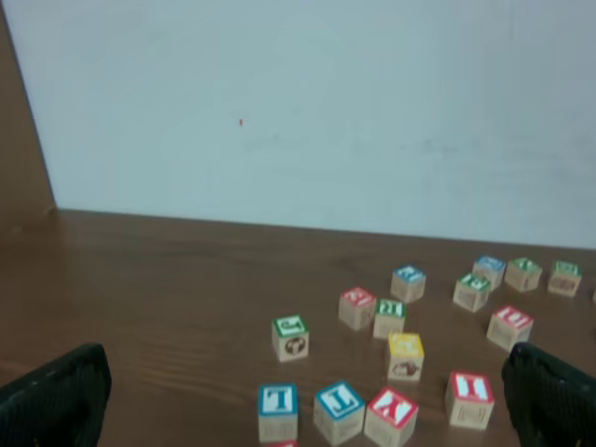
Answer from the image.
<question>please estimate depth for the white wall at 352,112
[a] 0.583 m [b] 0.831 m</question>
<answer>[a]</answer>
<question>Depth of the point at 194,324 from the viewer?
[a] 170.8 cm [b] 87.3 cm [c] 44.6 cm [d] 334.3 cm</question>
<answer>[c]</answer>
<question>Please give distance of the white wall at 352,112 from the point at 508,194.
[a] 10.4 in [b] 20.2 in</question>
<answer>[a]</answer>
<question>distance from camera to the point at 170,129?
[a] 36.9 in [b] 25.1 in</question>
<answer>[b]</answer>
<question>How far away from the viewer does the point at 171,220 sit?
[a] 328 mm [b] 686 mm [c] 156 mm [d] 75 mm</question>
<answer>[b]</answer>
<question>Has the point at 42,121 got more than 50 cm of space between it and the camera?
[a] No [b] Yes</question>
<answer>[b]</answer>
